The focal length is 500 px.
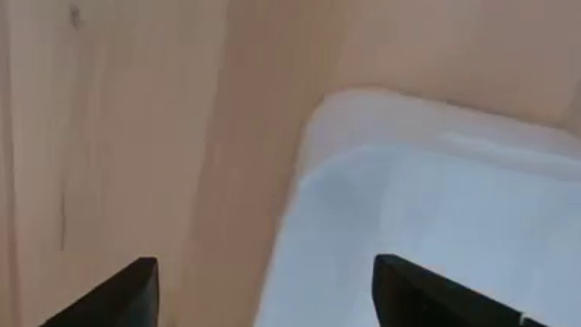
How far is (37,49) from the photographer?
212 millimetres

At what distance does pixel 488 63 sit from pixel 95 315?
0.187m

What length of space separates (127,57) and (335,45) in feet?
0.289

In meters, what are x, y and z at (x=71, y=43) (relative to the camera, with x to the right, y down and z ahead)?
(-0.096, -0.053, 0.210)

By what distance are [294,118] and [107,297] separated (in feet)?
0.497

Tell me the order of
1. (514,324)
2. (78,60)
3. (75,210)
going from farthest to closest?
(75,210) → (78,60) → (514,324)

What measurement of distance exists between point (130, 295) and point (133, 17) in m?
0.155

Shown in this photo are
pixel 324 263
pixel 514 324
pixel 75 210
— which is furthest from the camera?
pixel 75 210

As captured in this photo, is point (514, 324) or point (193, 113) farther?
point (193, 113)

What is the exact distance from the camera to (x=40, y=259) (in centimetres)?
25.9

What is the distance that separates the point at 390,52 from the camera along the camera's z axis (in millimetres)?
211

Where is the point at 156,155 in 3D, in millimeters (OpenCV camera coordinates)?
(-63, -4, 231)

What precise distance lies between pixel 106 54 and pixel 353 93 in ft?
0.353

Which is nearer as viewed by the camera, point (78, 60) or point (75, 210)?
point (78, 60)

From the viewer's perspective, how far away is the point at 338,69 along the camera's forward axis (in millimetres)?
213

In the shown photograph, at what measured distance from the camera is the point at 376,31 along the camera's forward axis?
0.207 metres

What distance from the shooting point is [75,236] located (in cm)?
25.2

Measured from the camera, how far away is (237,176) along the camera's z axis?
0.234 meters

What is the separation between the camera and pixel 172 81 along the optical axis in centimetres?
21.7

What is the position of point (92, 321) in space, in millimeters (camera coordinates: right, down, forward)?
(-30, 24, 71)

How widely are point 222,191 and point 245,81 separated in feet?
0.180

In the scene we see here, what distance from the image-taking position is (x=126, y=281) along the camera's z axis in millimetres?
88
